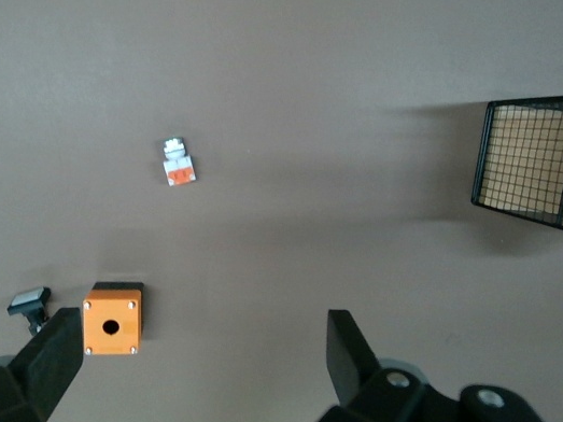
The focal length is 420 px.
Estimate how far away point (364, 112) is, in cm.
60.8
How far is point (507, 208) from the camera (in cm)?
57.6
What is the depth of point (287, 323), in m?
0.639
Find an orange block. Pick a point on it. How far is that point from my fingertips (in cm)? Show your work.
Where the fingertips would meet: at (204, 333), depth ≈ 16.4 cm
Orange block: at (113, 321), depth ≈ 56.3 cm
Ahead = object depth - fingertip depth = 56.3 - 16.4 = 39.9 cm
Right of the fingertips ≈ -14.8 cm
Down from the fingertips ≈ 13.5 cm
Total distance = sqrt(ahead^2 + right^2 + down^2) = sqrt(39.9^2 + (-14.8)^2 + 13.5^2) = 44.6 cm
